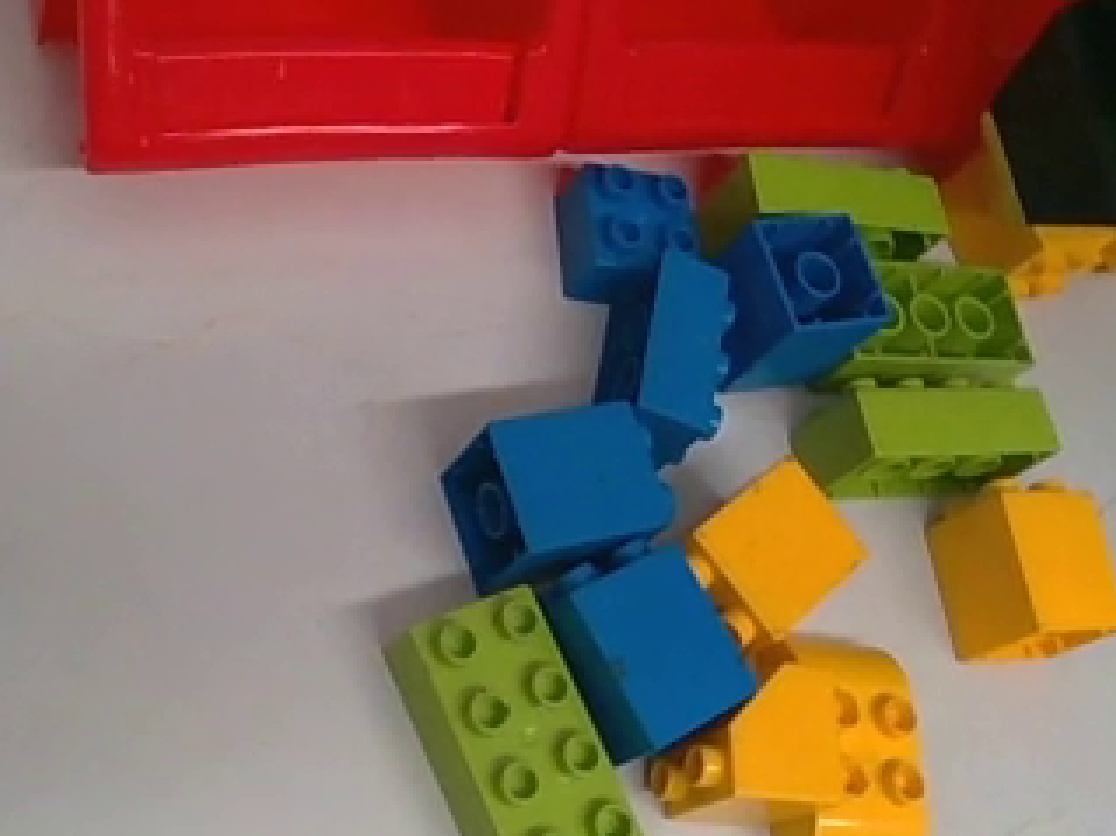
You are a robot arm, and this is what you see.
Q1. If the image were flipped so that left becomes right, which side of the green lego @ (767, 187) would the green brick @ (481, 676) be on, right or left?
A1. Right

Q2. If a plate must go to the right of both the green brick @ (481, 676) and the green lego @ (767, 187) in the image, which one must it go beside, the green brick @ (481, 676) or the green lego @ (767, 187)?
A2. The green lego

